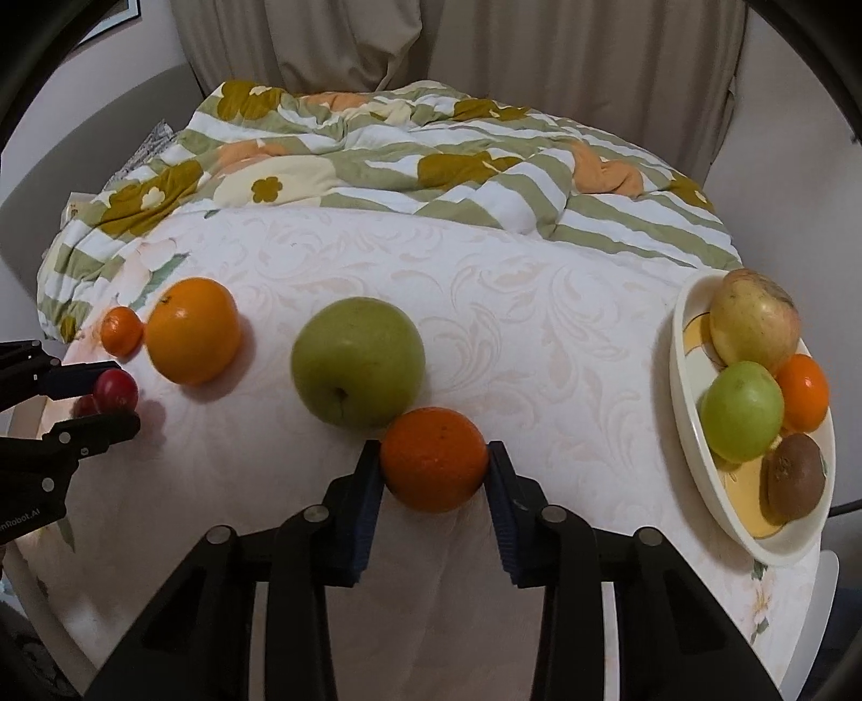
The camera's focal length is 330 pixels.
Query: right or left: where does the apple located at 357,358 have to go to get to the bowl located at 693,373?
Result: right
Query: Fingers open to 3 centimeters. Is the apple too wide for them?
Result: yes
